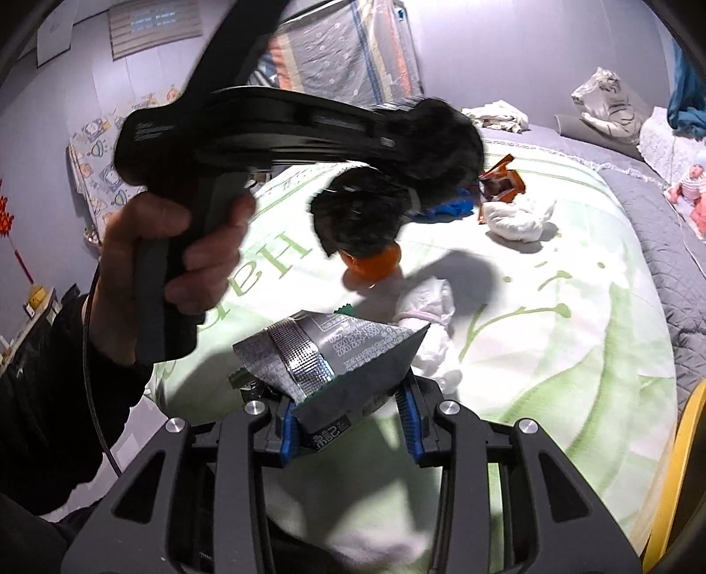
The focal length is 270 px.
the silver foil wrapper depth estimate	9.2 cm
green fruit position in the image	not visible
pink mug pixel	no pink mug in view
